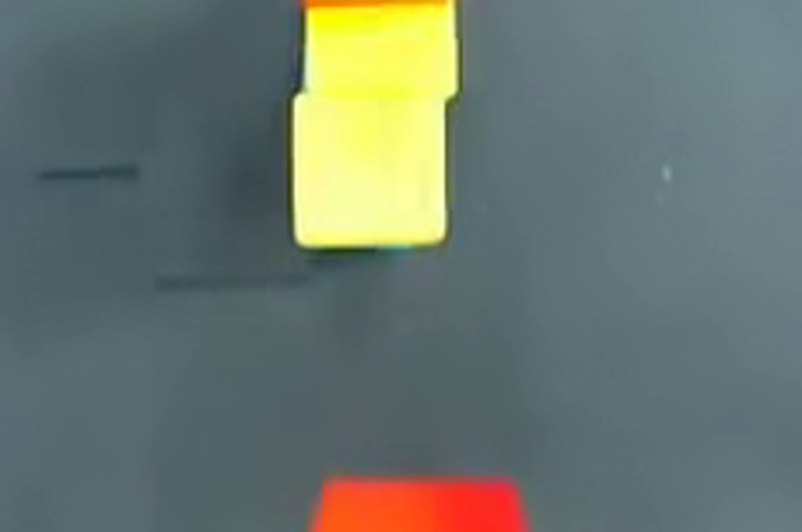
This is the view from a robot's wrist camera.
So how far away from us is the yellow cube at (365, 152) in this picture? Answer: It's roughly 5.8 inches from the lens.
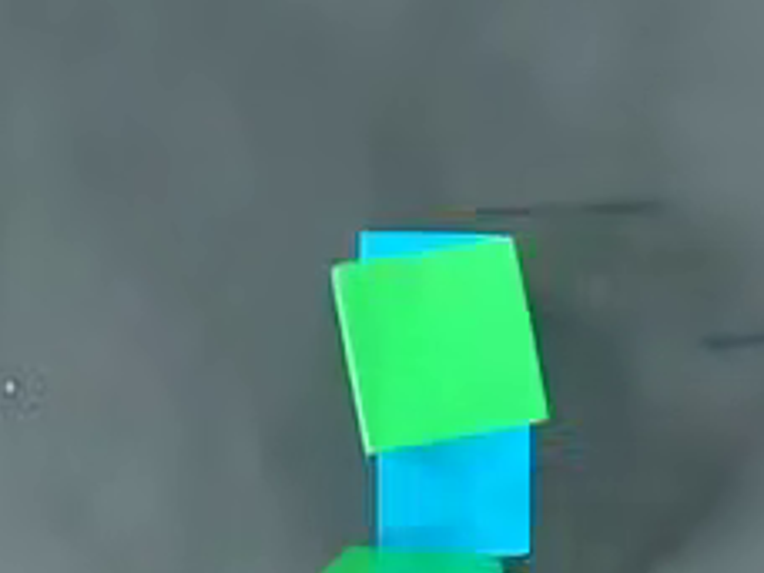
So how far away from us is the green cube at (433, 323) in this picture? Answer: It's roughly 4.3 inches from the lens.
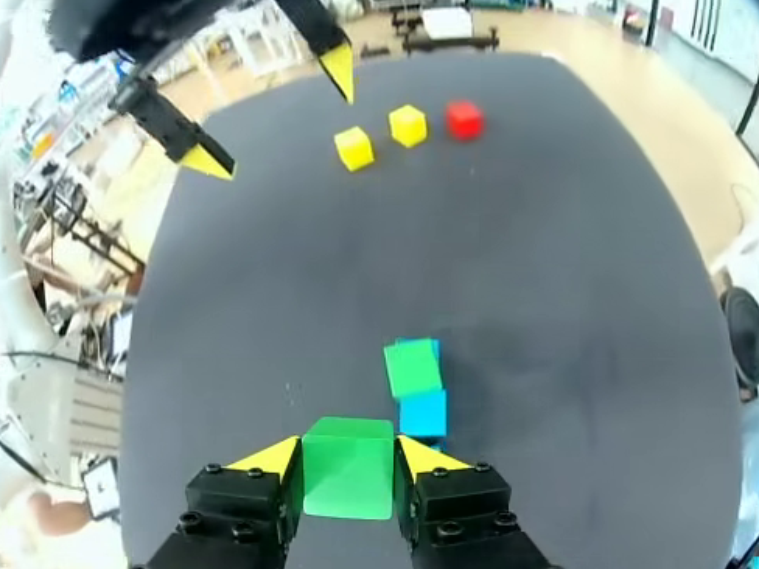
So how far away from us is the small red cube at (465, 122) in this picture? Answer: It's roughly 12.0 inches from the lens.
